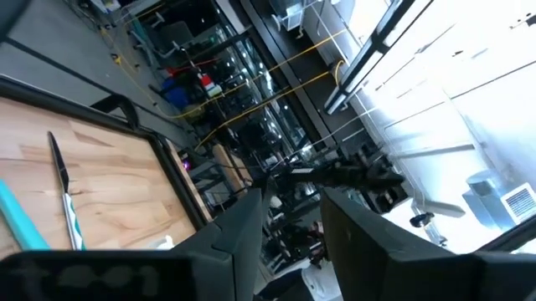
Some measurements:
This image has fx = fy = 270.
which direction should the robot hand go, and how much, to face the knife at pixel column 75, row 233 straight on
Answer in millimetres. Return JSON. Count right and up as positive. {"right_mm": -251, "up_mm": -152}
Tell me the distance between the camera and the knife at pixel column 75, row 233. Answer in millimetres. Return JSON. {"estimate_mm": 332}
